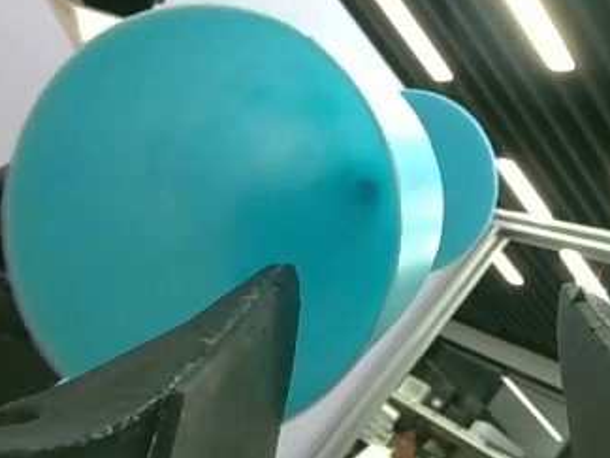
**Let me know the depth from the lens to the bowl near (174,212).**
6.6 inches

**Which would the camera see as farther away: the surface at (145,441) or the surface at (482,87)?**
The surface at (482,87)

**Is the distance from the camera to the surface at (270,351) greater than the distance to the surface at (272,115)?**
No

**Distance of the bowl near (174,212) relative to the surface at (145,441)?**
3.7 inches

